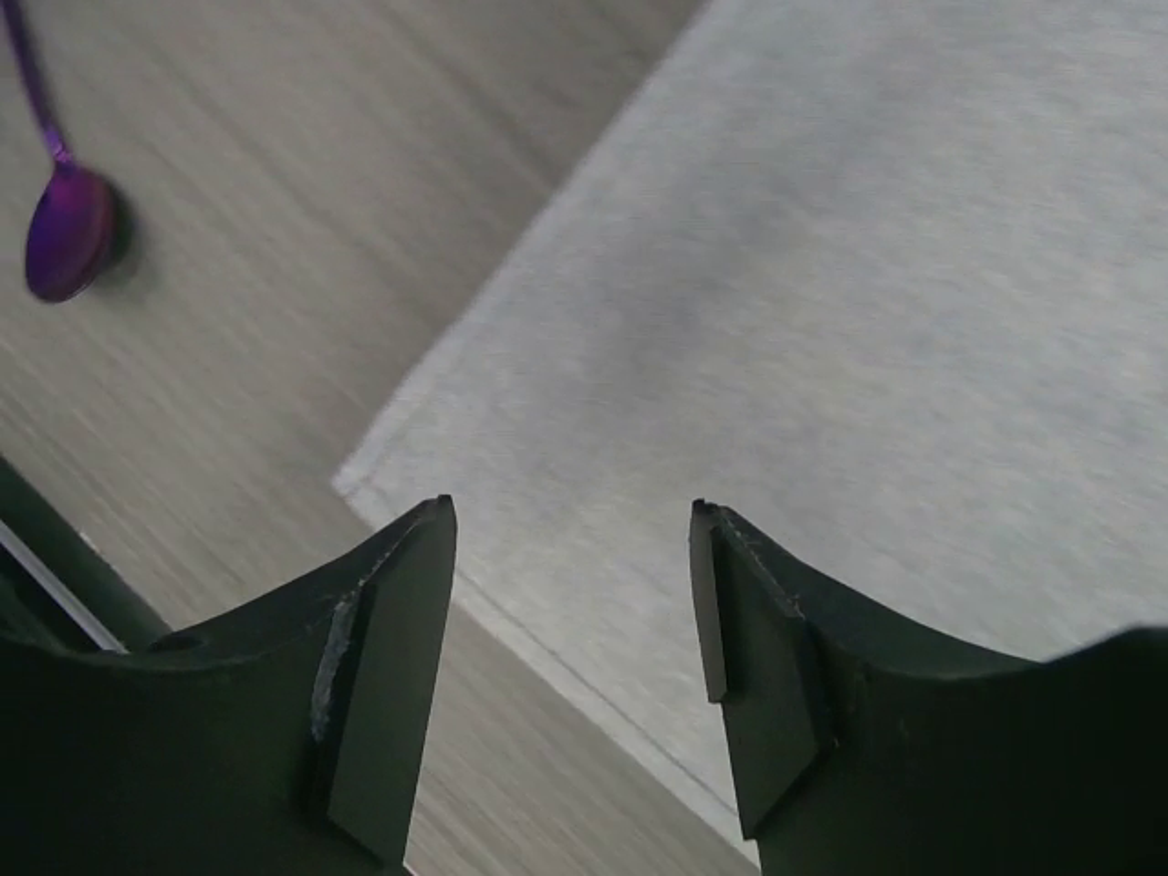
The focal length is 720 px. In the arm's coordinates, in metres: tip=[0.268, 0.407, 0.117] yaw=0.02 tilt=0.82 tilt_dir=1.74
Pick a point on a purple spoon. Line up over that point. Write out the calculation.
Purple spoon: at (70, 229)
Spot straight below the gripper: (620, 472)
Offset right in the image: about -0.189 m
Offset up in the image: about 0.082 m
Image right, in the arm's axes = (cos(yaw), sin(yaw)) = (cos(0.02), sin(0.02)) = (1.000, 0.020)
Image up, in the arm's axes = (-sin(yaw), cos(yaw)) = (-0.020, 1.000)
Move = offset right * image right + offset up * image up = -0.189 * (1.000, 0.020) + 0.082 * (-0.020, 1.000) = (-0.191, 0.078) m
Goal = tip + move = (0.268, 0.407) + (-0.191, 0.078) = (0.077, 0.485) m
Distance to move = sqrt((-0.191)^2 + 0.078^2) = 0.206 m
Lined up before the move (within 0.02 m)? 0.206 >= 0.02, so no
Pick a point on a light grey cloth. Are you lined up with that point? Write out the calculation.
Light grey cloth: at (842, 296)
Spot straight below the gripper: (620, 472)
Offset right in the image: about 0.070 m
Offset up in the image: about 0.060 m
Image right, in the arm's axes = (cos(yaw), sin(yaw)) = (cos(0.02), sin(0.02)) = (1.000, 0.020)
Image up, in the arm's axes = (-sin(yaw), cos(yaw)) = (-0.020, 1.000)
Move = offset right * image right + offset up * image up = 0.070 * (1.000, 0.020) + 0.060 * (-0.020, 1.000) = (0.069, 0.061) m
Goal = tip + move = (0.268, 0.407) + (0.069, 0.061) = (0.337, 0.468) m
Distance to move = sqrt(0.069^2 + 0.061^2) = 0.092 m
Lined up (within 0.02 m)? 0.092 >= 0.02, so no
